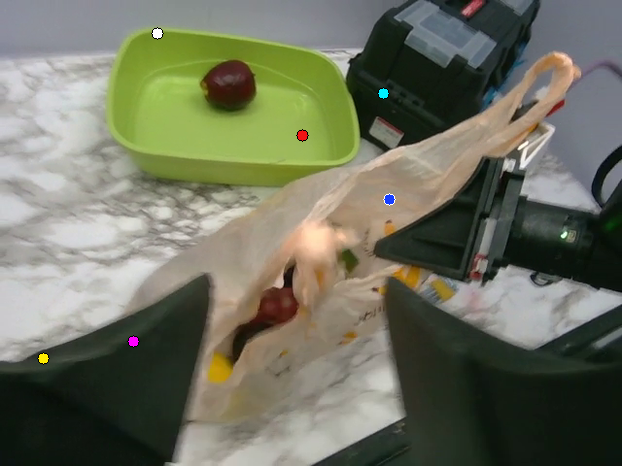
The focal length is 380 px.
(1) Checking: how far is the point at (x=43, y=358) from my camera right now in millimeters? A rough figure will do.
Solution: approximately 72 millimeters
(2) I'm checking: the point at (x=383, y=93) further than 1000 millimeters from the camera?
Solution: no
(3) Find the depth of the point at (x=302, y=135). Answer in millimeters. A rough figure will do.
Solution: approximately 665 millimeters
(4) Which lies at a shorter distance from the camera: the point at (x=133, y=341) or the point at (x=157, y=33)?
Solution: the point at (x=133, y=341)
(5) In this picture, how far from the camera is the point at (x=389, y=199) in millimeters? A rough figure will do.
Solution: approximately 314 millimeters
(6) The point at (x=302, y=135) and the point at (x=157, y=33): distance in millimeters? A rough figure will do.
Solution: approximately 280 millimeters
